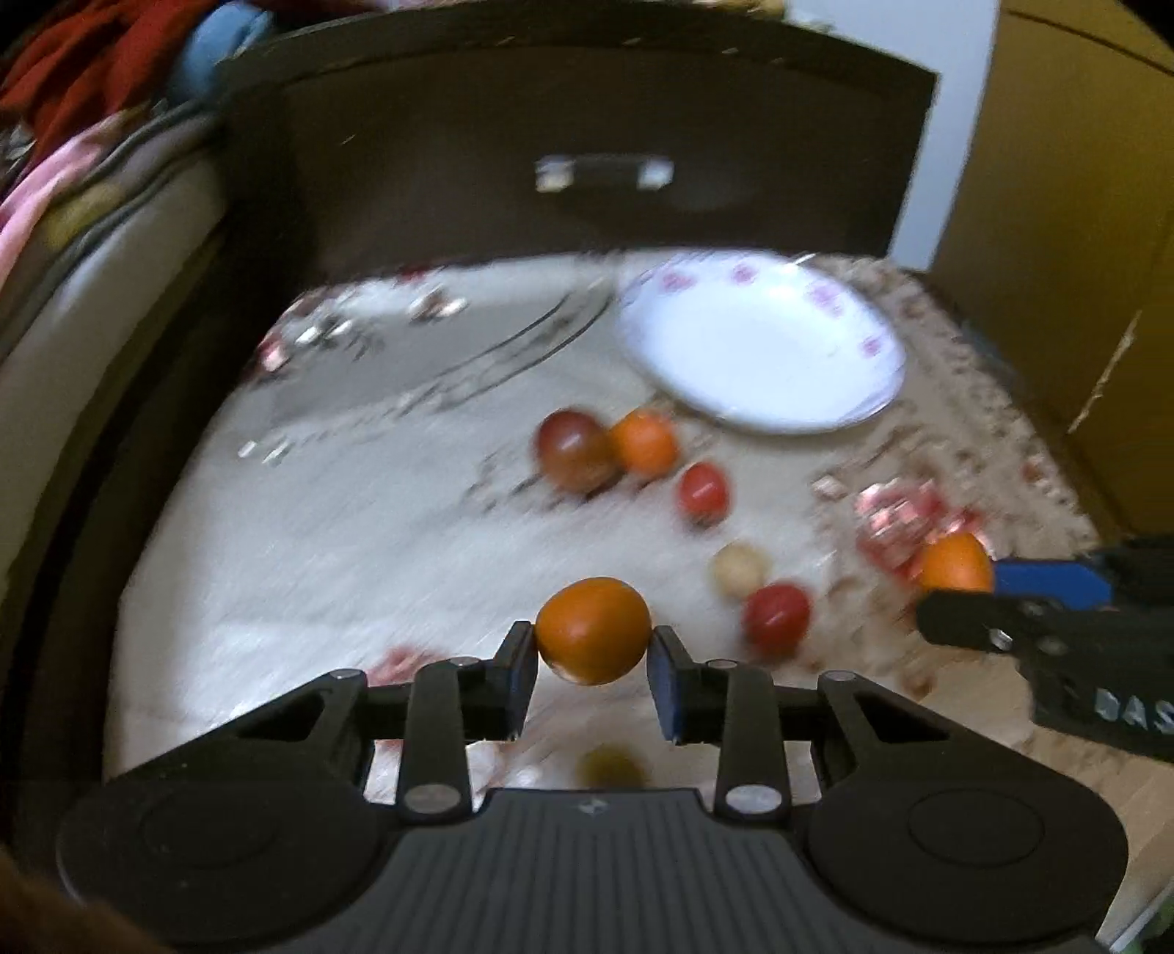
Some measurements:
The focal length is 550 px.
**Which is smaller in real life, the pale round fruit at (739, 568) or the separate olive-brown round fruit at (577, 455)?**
the pale round fruit

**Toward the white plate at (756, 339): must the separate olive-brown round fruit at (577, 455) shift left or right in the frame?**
right

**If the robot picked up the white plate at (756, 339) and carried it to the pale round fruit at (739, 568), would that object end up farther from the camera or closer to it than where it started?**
closer

